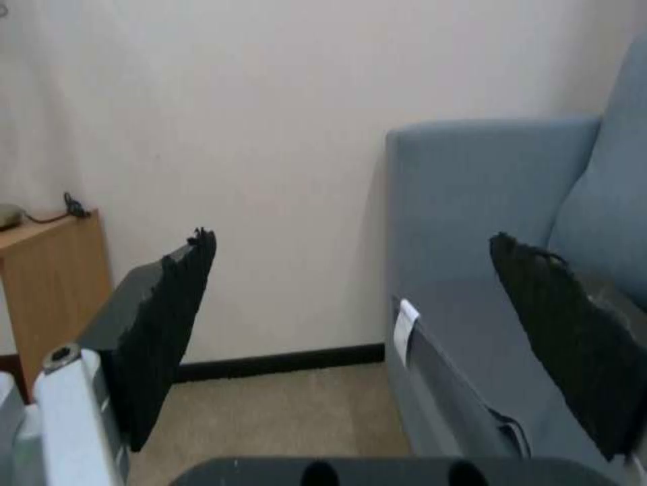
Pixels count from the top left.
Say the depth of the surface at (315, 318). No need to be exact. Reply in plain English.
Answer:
I'd estimate 104 cm.
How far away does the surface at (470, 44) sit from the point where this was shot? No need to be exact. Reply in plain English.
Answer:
Estimated at 94 cm.
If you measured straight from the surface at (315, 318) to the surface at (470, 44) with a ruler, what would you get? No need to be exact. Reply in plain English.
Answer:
Estimated: 76 cm.
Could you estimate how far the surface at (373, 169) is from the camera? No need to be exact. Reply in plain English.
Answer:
The depth is 98 cm.
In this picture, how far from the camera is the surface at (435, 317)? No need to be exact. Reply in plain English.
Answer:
I'd say 63 cm.
